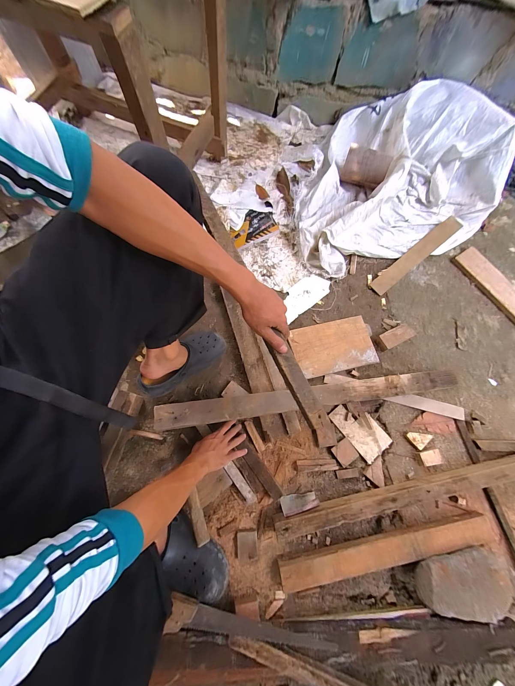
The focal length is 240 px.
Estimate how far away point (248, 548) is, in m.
0.607
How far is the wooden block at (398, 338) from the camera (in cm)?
80.0
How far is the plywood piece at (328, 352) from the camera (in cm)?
80.4
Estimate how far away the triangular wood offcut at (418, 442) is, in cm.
71.8
